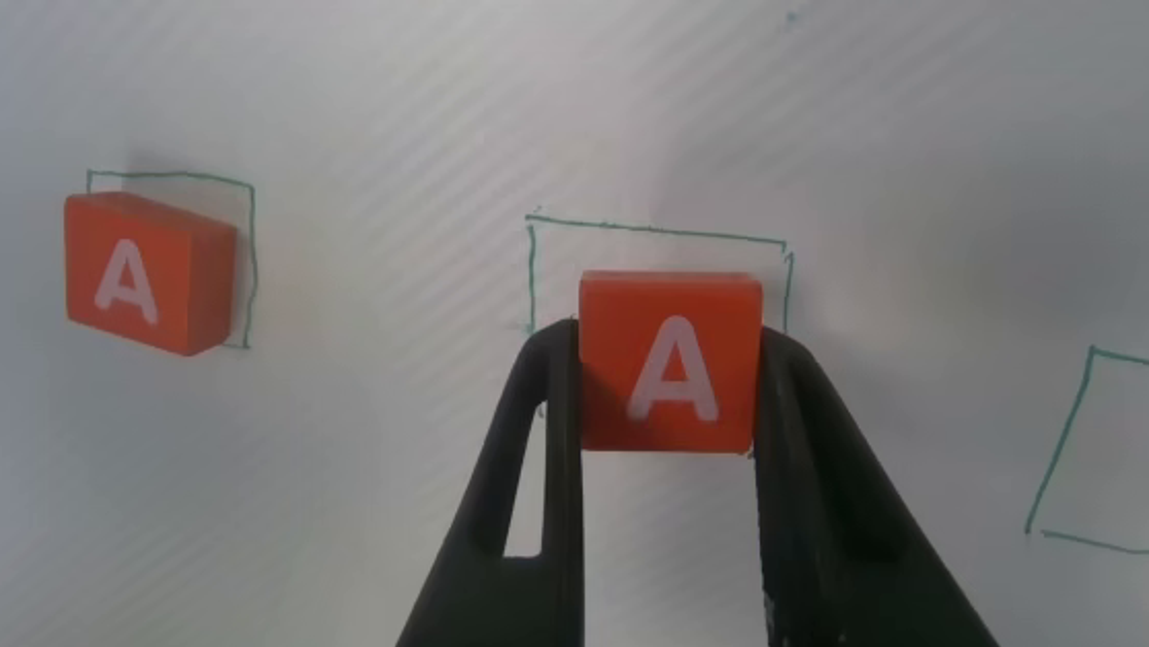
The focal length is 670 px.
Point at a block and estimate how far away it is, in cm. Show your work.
Position in the image: (668, 322)
Edge pixels: (667, 451), (670, 273)
Size in pixels = √((670 - 667)² + (451 - 273)²) = 178 px
Actual size ≈ 3.0 cm
Distance from the camera = focal length × actual size / size in pixels = 670 × 3.0 / 178 = 11.3 cm
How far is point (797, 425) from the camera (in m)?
0.096
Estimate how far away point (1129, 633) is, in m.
0.161
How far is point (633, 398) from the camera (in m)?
0.114
